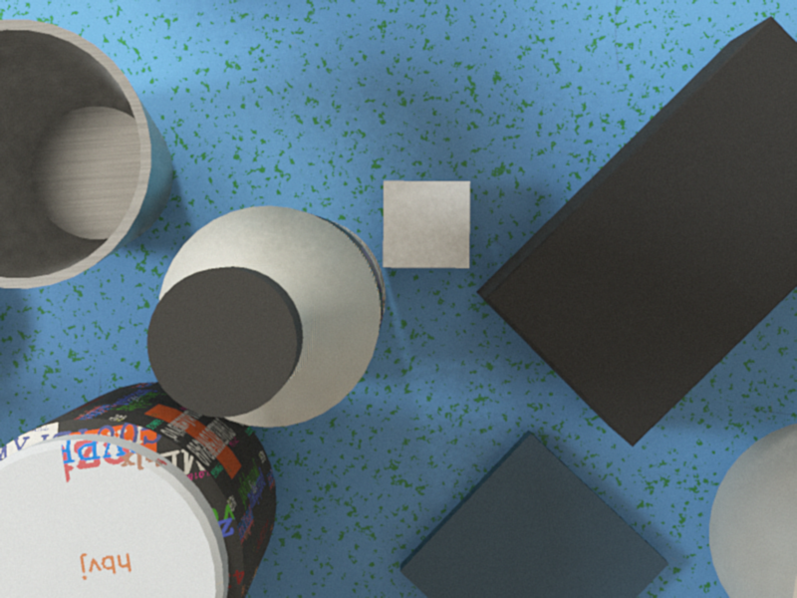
Of the two, the cube located at (426, 224) and the bottle located at (268, 320), the farther is the cube.
The camera is separated from the spot at (466, 301) by 19.4 inches.
Measured point to point, the box located at (668, 241) and the cube located at (426, 224) are 3.3 inches apart.
The cup located at (71, 156) lies at a distance from the bottle located at (268, 320) of about 9.9 inches.
From the viewpoint of this photo, the box located at (668, 241) is 17.2 inches away.
